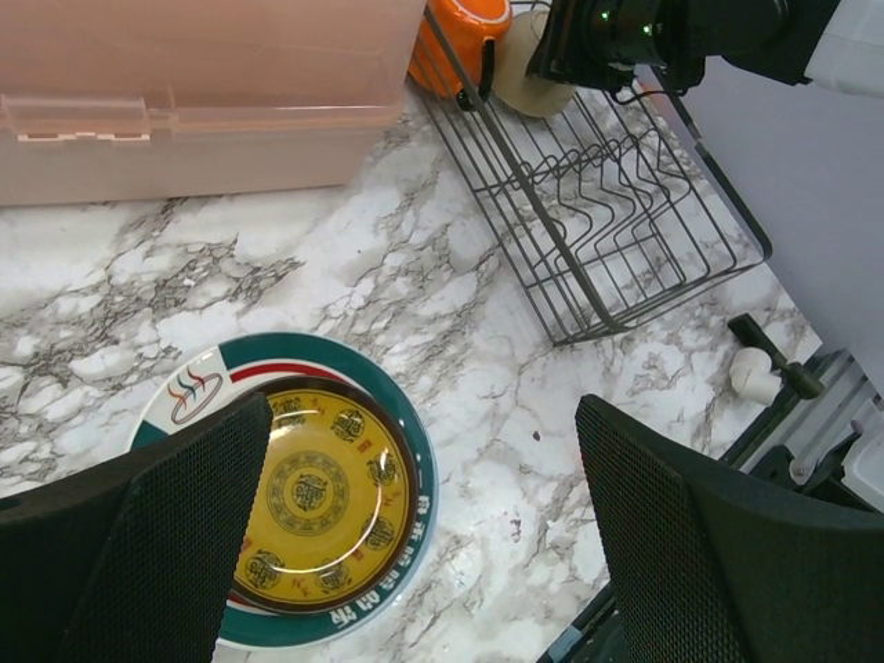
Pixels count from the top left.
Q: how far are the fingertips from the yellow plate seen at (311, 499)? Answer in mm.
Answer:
242 mm
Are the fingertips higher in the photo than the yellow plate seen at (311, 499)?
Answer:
yes
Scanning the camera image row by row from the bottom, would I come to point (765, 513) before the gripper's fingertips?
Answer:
yes
